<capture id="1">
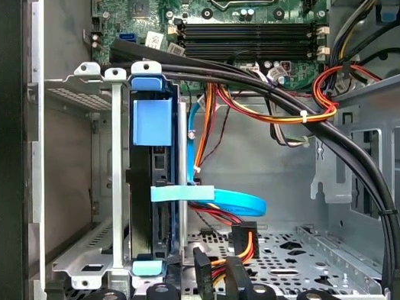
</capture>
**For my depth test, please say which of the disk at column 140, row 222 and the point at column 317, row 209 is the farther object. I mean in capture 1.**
The point at column 317, row 209

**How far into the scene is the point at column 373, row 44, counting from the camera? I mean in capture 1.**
327 mm

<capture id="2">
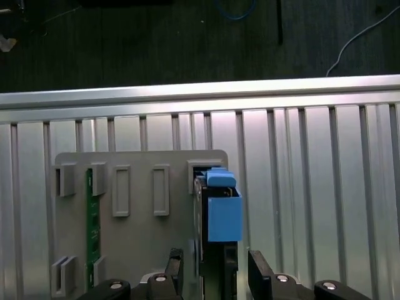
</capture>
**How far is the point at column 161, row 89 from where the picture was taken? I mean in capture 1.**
172 mm

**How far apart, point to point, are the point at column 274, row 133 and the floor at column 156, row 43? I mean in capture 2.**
996 mm

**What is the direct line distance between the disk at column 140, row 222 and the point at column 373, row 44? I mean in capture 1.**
308 mm

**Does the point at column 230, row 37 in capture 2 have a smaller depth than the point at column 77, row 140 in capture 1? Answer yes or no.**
No

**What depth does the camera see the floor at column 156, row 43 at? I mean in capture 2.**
1134 mm

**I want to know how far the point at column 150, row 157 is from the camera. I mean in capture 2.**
295 mm

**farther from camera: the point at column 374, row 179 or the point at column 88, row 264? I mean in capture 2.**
The point at column 374, row 179

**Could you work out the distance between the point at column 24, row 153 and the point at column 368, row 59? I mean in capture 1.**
336 mm

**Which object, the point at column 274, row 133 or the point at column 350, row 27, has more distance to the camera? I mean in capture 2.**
The point at column 350, row 27

